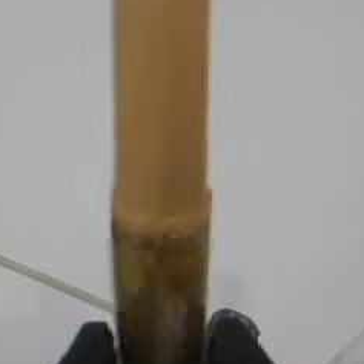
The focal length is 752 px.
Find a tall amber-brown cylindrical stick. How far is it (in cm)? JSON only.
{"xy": [162, 76], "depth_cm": 9.2}
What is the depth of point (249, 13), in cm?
53.3
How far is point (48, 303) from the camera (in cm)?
33.6
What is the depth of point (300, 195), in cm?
39.2
